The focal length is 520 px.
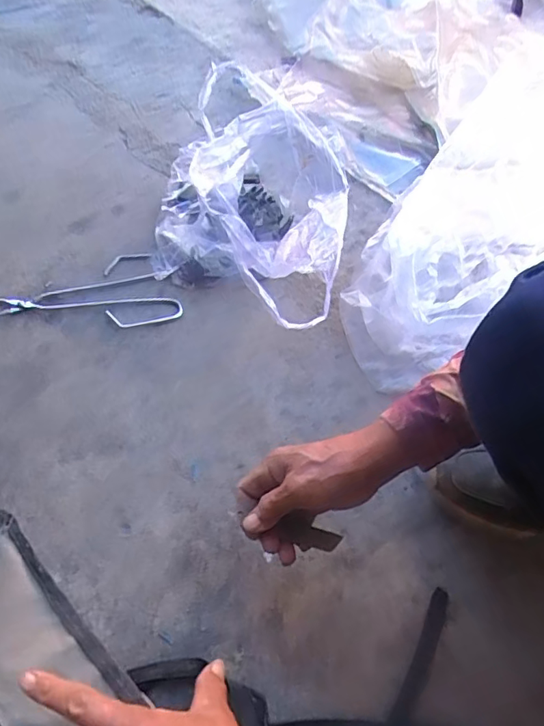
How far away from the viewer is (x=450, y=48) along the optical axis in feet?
2.62

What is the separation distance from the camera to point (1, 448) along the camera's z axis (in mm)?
553

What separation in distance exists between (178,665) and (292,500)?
202mm

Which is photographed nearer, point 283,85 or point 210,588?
point 210,588

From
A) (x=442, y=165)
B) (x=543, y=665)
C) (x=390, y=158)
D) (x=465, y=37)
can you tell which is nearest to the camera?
(x=543, y=665)

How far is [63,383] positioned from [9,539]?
20.0 centimetres

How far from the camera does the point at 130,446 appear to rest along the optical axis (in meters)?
0.56

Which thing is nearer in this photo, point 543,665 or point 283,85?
point 543,665

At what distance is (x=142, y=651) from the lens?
0.48 metres

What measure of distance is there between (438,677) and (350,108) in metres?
0.75

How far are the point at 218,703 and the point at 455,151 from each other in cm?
55.2

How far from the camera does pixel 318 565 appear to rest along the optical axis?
0.52 m

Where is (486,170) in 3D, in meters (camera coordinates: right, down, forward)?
(0.232, -0.208, 0.566)

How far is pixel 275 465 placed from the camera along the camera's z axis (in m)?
0.43

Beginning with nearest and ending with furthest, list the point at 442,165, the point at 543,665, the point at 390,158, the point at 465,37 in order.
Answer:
the point at 543,665 < the point at 442,165 < the point at 390,158 < the point at 465,37

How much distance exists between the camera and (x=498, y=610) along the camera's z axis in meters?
0.50

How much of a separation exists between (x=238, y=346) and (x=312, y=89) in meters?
0.44

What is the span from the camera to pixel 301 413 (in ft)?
1.93

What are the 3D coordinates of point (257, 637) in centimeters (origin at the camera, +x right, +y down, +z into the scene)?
(-1.3, 25.7, 48.9)

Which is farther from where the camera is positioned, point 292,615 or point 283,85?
point 283,85

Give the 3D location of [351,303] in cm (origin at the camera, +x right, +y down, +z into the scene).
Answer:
(9.3, -7.0, 61.2)

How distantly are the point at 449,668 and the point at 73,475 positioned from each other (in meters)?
0.41

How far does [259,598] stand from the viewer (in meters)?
0.50
